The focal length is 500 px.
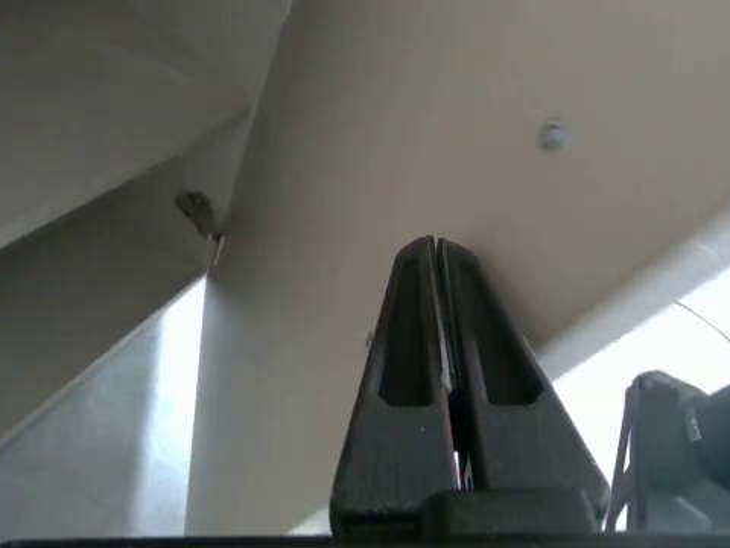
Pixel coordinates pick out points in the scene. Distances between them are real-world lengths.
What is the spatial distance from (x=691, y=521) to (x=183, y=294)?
0.579 meters

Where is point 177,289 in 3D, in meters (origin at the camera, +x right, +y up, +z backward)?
(-0.229, -0.020, -0.625)

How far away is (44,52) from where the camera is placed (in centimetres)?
40.5

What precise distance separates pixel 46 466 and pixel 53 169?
1.185ft

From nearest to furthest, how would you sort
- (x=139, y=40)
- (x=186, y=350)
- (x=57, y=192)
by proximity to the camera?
(x=57, y=192) → (x=139, y=40) → (x=186, y=350)

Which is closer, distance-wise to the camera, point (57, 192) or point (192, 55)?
point (57, 192)

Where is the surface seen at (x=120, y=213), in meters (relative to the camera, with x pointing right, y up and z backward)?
(-0.298, 0.074, -0.629)

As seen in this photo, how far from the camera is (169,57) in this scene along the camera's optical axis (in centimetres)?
46.5

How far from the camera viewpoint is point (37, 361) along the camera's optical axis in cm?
51.6

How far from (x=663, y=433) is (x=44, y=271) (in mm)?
635

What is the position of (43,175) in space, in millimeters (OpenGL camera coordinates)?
(-206, 63, -333)

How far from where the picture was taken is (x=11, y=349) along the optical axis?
51.2 cm

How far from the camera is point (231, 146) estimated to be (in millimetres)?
502

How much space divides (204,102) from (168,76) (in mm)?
38

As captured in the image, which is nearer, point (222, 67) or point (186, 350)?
point (222, 67)

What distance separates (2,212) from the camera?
30.6 centimetres

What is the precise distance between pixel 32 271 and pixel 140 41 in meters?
0.283

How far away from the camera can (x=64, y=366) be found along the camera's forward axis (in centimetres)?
52.5

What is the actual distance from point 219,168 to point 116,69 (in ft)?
0.423

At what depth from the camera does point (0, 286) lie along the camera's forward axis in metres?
0.543

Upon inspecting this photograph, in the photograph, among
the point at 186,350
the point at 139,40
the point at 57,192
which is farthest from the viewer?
the point at 186,350

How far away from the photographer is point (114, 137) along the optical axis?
37.9 centimetres
